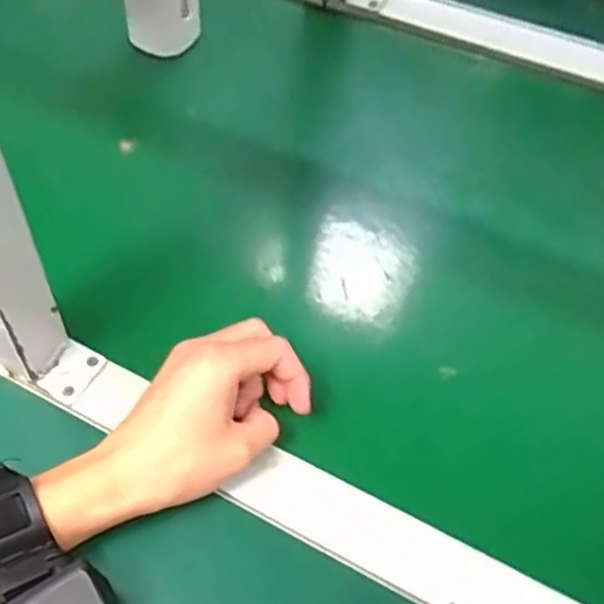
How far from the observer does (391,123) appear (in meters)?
0.595

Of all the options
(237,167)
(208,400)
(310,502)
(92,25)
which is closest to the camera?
(208,400)

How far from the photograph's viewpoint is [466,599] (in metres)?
0.368

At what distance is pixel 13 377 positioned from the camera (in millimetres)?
426

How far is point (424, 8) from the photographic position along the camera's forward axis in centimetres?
68.4

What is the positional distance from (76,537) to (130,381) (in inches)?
4.79

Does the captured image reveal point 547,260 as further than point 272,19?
No

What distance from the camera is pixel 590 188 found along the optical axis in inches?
21.93

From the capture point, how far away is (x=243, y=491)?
0.389 metres

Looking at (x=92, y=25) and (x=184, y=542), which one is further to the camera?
(x=92, y=25)

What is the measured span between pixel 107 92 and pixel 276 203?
23.4cm

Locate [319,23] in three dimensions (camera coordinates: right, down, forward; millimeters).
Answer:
(10, -247, 693)

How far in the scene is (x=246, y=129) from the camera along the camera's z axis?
1.965 feet

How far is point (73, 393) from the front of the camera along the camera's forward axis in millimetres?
419

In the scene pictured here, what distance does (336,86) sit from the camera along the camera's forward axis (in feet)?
2.061

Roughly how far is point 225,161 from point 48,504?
332 mm

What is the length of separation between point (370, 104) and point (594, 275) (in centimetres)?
22.0

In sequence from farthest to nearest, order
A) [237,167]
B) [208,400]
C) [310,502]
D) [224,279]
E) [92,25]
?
[92,25], [237,167], [224,279], [310,502], [208,400]

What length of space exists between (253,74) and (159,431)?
385mm

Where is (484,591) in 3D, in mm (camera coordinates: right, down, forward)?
(95, 152, 372)

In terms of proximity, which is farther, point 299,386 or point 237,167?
point 237,167

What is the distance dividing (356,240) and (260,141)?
129mm

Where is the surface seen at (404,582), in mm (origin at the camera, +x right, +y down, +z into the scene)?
(54, 149, 370)
